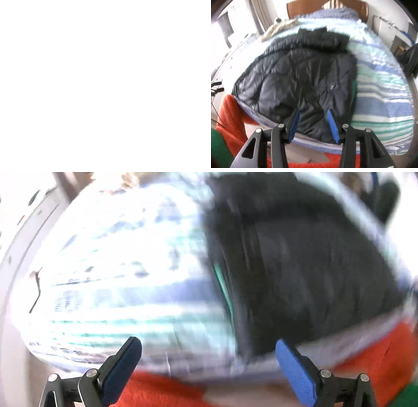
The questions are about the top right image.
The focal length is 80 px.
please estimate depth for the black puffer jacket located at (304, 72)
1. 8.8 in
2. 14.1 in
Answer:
1.
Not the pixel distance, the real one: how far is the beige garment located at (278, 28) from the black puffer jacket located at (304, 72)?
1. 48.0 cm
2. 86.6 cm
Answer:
2.
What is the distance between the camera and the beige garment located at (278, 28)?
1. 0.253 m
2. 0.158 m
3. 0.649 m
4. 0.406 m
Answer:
3.
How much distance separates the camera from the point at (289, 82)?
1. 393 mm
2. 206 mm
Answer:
2.
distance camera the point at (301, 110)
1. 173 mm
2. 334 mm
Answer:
1.
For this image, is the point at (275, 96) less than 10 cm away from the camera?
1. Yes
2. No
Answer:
2.
